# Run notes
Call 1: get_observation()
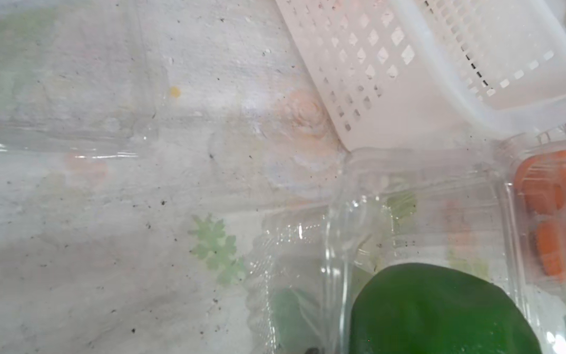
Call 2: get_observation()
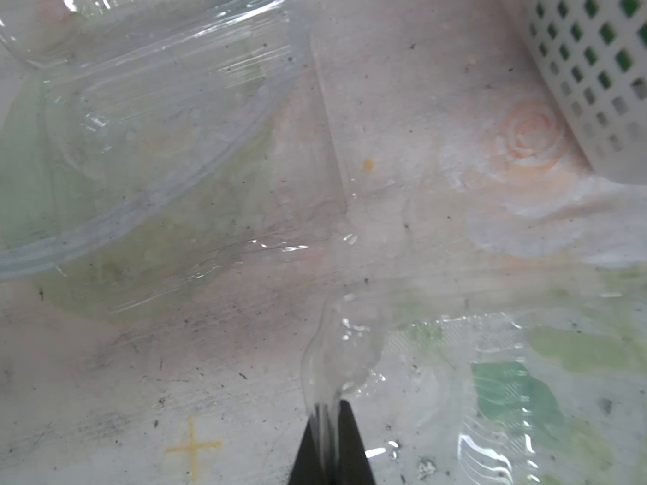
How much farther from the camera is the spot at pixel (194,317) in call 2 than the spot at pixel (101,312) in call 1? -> 0.043 metres
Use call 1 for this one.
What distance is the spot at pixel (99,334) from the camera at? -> 0.139 metres
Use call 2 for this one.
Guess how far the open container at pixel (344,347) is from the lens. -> 0.167 metres
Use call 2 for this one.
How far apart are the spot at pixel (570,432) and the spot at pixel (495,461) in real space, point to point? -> 0.037 metres
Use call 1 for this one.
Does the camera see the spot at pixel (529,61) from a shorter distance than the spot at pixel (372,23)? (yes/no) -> no
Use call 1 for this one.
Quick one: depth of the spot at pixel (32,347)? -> 0.130 metres
